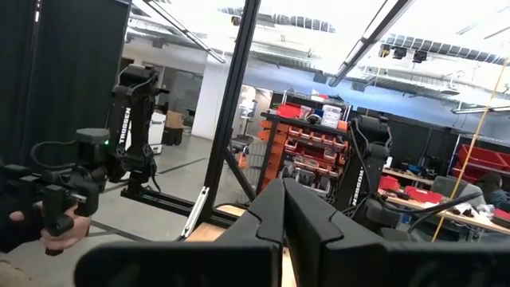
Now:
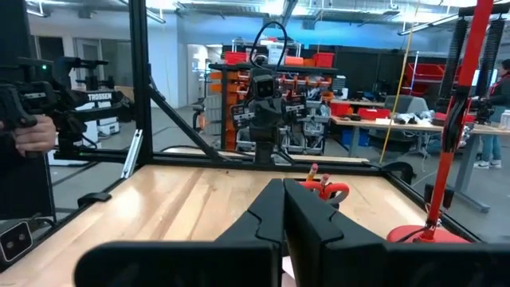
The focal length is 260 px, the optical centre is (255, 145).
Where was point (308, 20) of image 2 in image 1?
[360, 83]
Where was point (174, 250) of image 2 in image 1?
on the gripper
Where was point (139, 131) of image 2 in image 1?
[206, 188]
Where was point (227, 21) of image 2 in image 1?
[281, 70]
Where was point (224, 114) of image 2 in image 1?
[265, 161]
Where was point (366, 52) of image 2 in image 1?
[417, 124]
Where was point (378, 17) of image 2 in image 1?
[433, 92]
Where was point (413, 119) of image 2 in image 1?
[469, 211]
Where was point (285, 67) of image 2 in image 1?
[337, 131]
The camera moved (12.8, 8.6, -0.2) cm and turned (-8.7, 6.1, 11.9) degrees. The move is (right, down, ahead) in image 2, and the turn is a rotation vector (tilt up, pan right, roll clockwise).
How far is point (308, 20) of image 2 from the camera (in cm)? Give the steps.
Match in image 1: (360, 83)
Lens distortion: small
Corrected for the turn = (360, 83) rotated by (8.7, -6.1, -11.9) degrees = (315, 24)
Parallax in x = 315 − 308 = 7 px, too small to triangulate
Depth ≈ 458.4 cm
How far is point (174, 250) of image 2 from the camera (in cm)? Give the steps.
Match in image 1: it moves with the camera, so can't triangulate
Depth ≈ 3.5 cm
